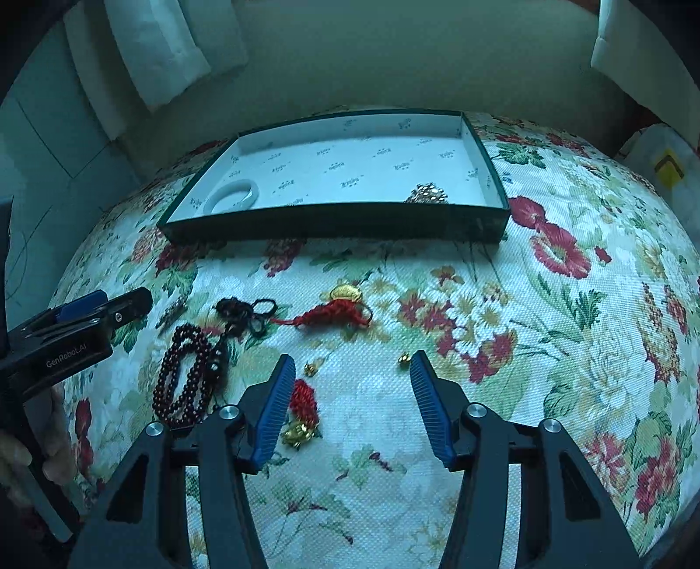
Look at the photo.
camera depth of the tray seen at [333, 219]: 8 inches
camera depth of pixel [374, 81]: 17 inches
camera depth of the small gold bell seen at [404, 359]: 6 inches
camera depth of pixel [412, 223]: 7 inches
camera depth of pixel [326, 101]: 19 inches
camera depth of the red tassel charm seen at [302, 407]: 5 inches
